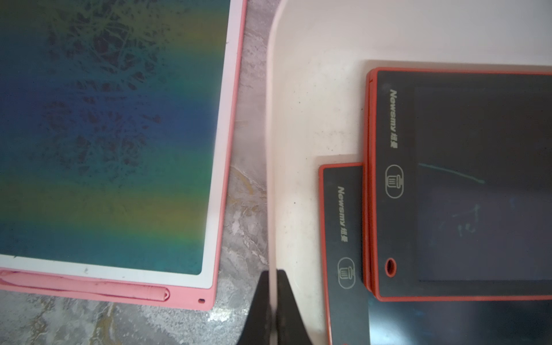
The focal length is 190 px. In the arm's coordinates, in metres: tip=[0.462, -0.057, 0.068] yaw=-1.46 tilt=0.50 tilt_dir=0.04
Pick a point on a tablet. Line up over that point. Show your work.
Tablet: at (457, 187)
Spot straight below the gripper: (271, 244)
Error right in the picture: about 0.128 m
Error up in the picture: about 0.039 m
Picture right, in the arm's axes = (cos(yaw), sin(yaw)) = (cos(-1.46), sin(-1.46)) = (0.111, -0.994)
Picture up, in the arm's axes = (-sin(yaw), cos(yaw)) = (0.994, 0.111)
Move = error right * picture right + error up * picture up = 0.128 * (0.111, -0.994) + 0.039 * (0.994, 0.111) = (0.053, -0.123) m
Goal = tip + move = (0.462, -0.057) + (0.053, -0.123) = (0.515, -0.180) m
Distance to move = sqrt(0.053^2 + (-0.123)^2) = 0.134 m
Lined up to begin with (within 0.02 m)? 0.134 >= 0.02, so no
